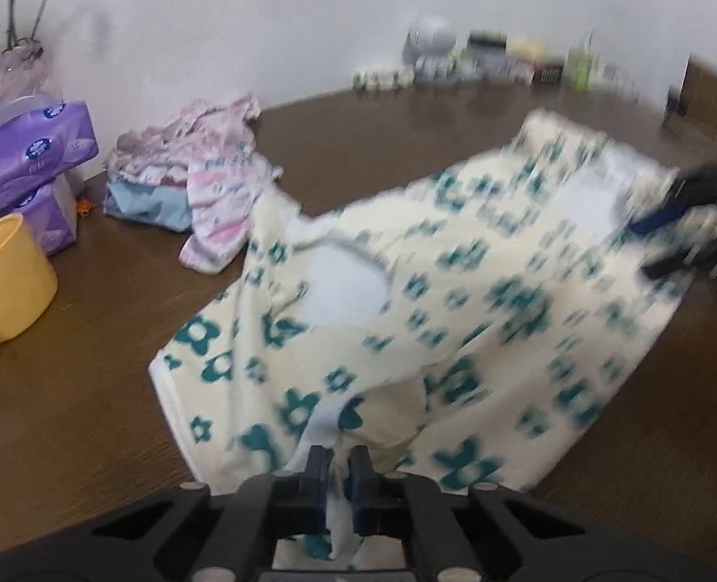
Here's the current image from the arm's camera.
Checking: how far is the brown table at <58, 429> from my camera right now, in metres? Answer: approximately 0.197 metres
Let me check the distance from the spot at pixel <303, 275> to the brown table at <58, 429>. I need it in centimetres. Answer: approximately 19.1 centimetres
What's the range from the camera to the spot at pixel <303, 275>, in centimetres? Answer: approximately 27.7 centimetres
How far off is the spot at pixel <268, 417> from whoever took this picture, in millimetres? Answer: approximately 174 millimetres
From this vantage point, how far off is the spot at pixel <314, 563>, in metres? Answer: approximately 0.123 metres
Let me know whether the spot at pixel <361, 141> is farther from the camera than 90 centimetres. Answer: no
